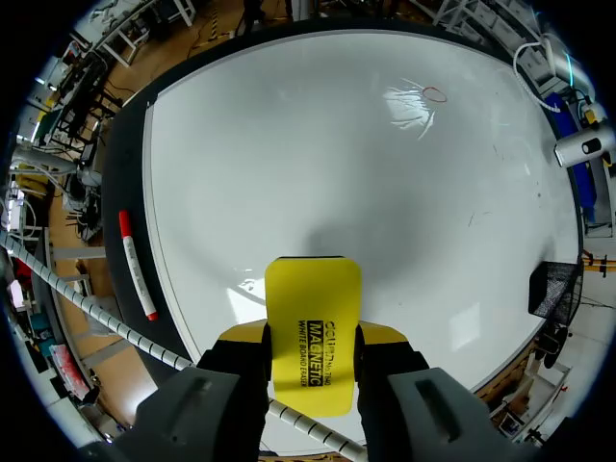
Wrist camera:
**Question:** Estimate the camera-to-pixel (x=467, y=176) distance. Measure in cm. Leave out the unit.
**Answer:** 17.4

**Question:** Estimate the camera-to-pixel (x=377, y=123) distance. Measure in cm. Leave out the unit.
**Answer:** 17.7

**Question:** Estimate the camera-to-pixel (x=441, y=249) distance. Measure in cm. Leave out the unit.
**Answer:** 17.3

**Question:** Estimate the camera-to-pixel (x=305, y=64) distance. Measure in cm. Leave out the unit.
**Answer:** 18.1

